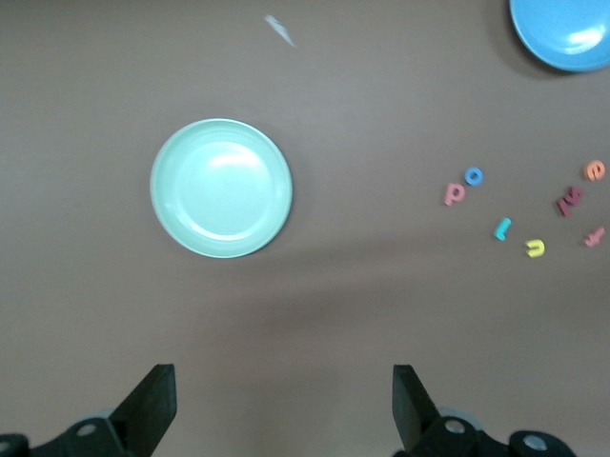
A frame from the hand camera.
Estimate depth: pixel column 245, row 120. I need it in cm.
around 53.2 cm
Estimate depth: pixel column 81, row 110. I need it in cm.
around 52.9 cm
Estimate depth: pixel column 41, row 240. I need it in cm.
around 55.7 cm
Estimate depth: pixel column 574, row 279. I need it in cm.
around 57.1 cm
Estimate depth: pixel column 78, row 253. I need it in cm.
around 56.1 cm
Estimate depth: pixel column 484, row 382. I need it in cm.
around 59.5 cm
